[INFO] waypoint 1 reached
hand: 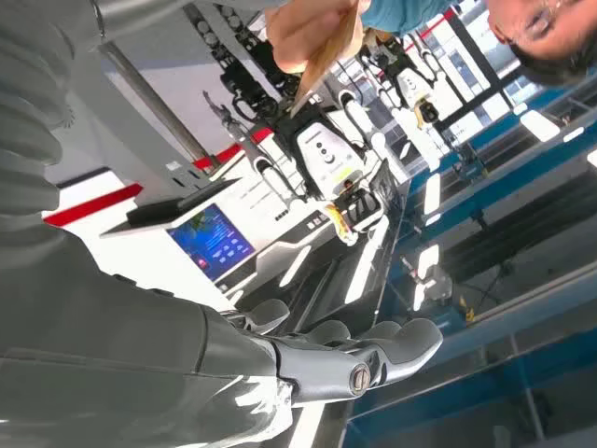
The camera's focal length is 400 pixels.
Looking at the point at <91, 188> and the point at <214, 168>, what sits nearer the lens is the point at <214, 168>.
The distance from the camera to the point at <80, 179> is three hundred fifty-three centimetres.
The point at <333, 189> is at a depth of two hundred eleven centimetres.
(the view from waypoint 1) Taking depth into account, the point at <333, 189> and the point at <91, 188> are two hundred forty-two centimetres apart.
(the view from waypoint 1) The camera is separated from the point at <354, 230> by two hundred twenty-two centimetres.
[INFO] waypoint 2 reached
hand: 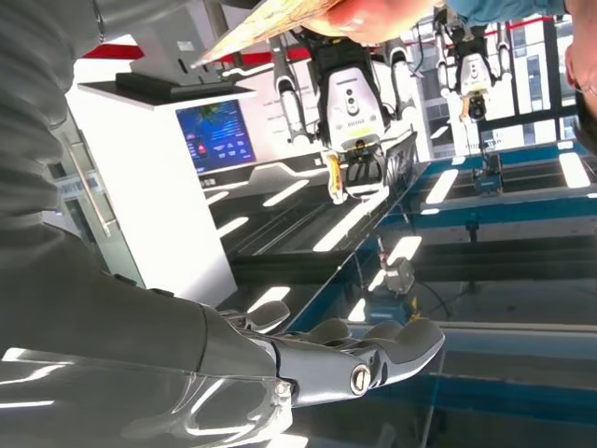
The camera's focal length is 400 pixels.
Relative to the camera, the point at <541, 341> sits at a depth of one hundred ninety-four centimetres.
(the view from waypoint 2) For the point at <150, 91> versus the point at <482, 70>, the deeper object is the point at <482, 70>.
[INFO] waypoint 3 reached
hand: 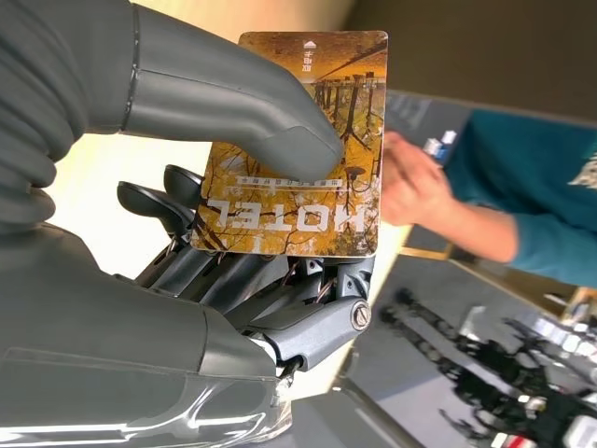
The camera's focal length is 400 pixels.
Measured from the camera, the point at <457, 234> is fifty-five centimetres away.
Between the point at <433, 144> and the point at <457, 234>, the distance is fourteen centimetres.
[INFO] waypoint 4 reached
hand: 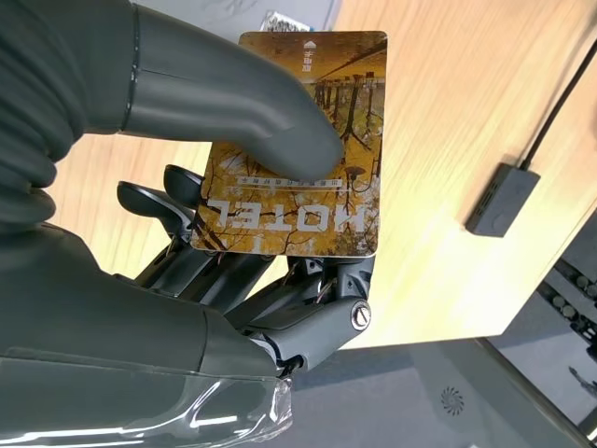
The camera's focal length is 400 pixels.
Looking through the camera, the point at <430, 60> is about twenty-five centimetres away.
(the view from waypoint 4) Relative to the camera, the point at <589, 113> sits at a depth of thirty-five centimetres.
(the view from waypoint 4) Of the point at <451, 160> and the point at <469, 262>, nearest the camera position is the point at <451, 160>.
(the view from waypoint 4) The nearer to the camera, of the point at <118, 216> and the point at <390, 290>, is the point at <118, 216>.
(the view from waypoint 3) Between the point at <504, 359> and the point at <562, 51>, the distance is two hundred twelve centimetres.
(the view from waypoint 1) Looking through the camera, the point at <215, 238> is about seven hundred sixteen centimetres away.
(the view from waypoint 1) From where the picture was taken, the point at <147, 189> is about one hundred forty centimetres away.
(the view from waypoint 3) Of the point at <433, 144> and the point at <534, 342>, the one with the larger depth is the point at <534, 342>.
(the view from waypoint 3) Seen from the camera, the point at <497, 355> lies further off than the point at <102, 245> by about one hundred sixty-six centimetres.
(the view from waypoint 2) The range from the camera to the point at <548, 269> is two hundred eighty-six centimetres.
